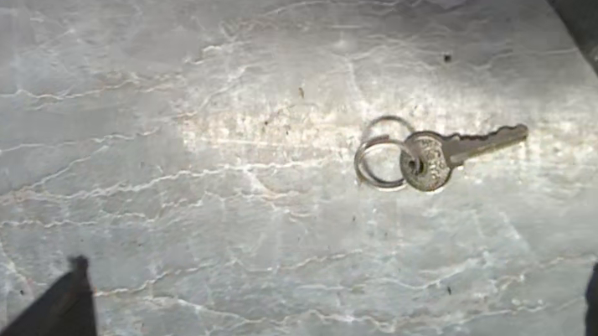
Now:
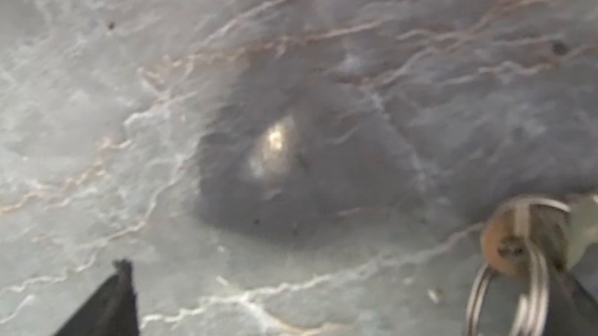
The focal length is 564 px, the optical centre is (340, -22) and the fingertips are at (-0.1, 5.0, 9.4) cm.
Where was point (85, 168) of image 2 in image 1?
[169, 72]
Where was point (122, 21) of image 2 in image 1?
out of view
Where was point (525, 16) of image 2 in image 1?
[434, 40]
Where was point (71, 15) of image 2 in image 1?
out of view
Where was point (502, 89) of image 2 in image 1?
[415, 74]
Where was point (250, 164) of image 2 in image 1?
[271, 88]
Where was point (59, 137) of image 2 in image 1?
[158, 50]
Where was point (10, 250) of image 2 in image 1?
[101, 114]
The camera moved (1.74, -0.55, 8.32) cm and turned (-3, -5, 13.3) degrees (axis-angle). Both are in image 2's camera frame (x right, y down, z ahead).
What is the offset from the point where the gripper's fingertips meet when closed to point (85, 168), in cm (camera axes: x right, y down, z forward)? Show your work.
Same point in image 1: (169, 72)
Lens distortion: small
With the camera's turn undone = (169, 72) rotated by (3, 5, -13.3) degrees = (244, 71)
Disparity in x = 244 − 85 = 159 px
Pixels from centre = 244 − 340 = -96 px
Depth = (focal length × move right − pixels from centre × move ahead) / disparity = (564 × 1.74 − (-96) × 8.32) / 159 = (981.36 − (-798.72)) / 159 = 1780.08 / 159 = 11.2 cm
Right of the camera ≈ -5.1 cm
Down from the camera ≈ 3.5 cm
From the fingertips = (right, down, depth) − fingertips = (-5.1, 3.5, 11.2) − (-0.1, 5.0, 9.4) = (-5.0, -1.5, 1.8) cm
Is that point where the fingertips would close? no
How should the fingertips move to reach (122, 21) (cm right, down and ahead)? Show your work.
Same point in image 1: out of view, so can't triangulate
Estimated depth ≈ 10.3 cm
Right of the camera = (x − centre x) × depth / focal length = (122 − 340) × 10.3 / 564 = -4.0 cm
Down from the camera = (y − centre y) × depth / focal length = (21 − (-22)) × 10.3 / 564 = 0.8 cm
From the fingertips = (right, down, depth) − fingertips = (-4.0, 0.8, 10.3) − (-0.1, 5.0, 9.4) = (-3.9, -4.2, 0.9) cm
Is that point where the fingertips would close? no
